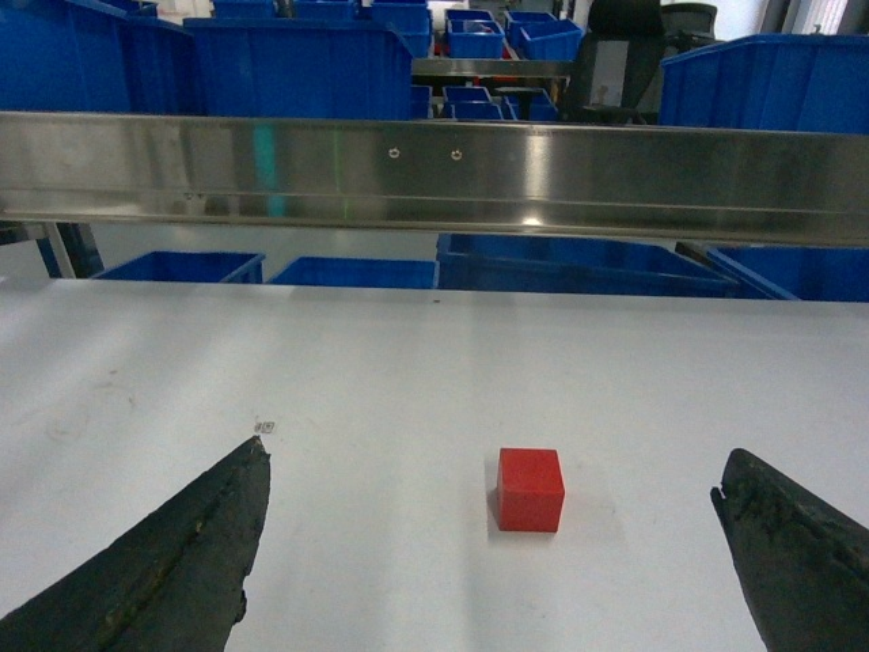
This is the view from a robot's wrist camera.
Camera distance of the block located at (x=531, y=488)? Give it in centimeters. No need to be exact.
31 cm
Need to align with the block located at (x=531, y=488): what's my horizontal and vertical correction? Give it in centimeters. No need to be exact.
right: 4 cm, down: 16 cm
